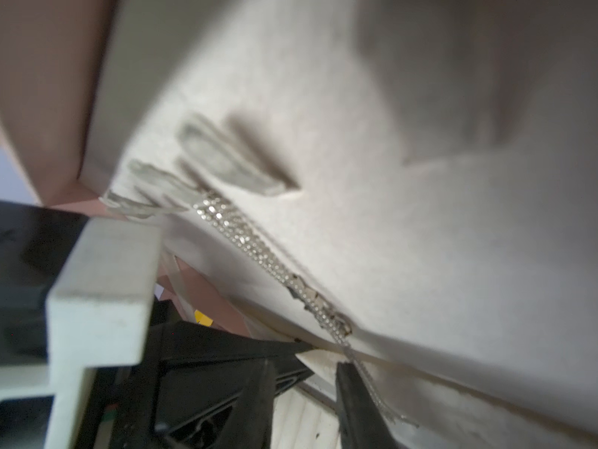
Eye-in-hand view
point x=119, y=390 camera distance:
11.4 cm.
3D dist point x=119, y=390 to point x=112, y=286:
7.8 cm.
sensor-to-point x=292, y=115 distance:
3.9 cm.
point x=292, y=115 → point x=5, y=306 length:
8.5 cm.
